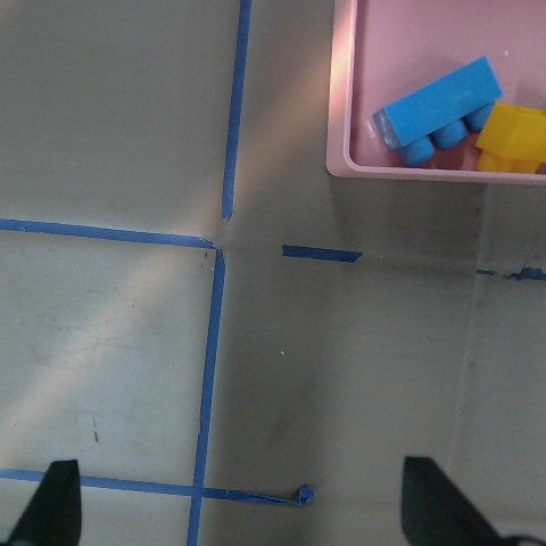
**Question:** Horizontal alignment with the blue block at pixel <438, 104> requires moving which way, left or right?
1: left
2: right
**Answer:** 2

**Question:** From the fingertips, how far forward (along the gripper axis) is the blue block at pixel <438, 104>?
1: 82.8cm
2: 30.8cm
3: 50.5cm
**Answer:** 2

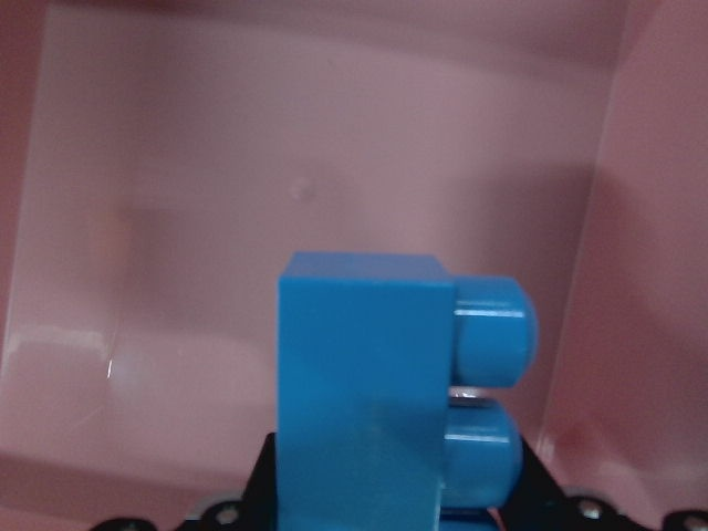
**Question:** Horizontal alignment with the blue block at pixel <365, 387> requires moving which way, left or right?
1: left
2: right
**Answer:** 1

